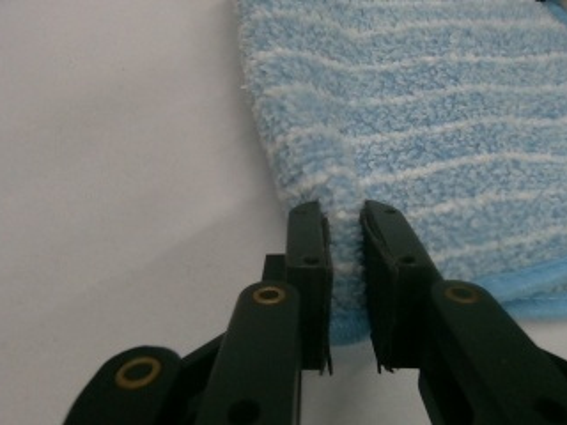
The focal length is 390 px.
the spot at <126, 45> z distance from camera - 14.5 centimetres
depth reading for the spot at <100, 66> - 14.0 centimetres
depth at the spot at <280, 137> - 10.1 centimetres
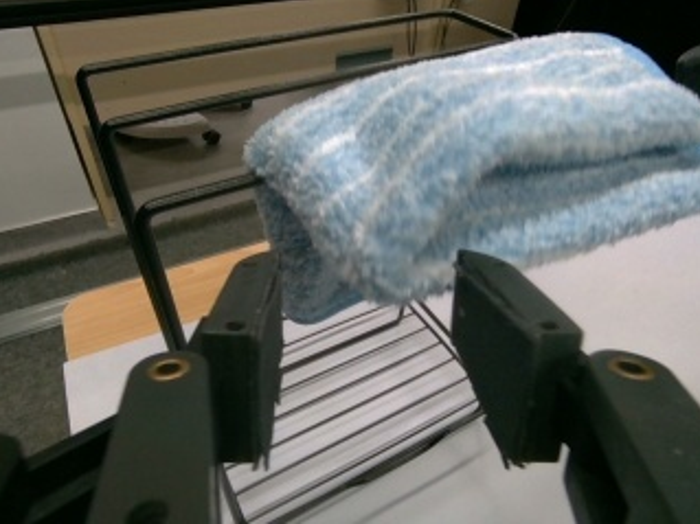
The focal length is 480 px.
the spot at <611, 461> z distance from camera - 5.9 centimetres
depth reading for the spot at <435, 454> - 35.6 centimetres
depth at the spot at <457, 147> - 11.1 centimetres
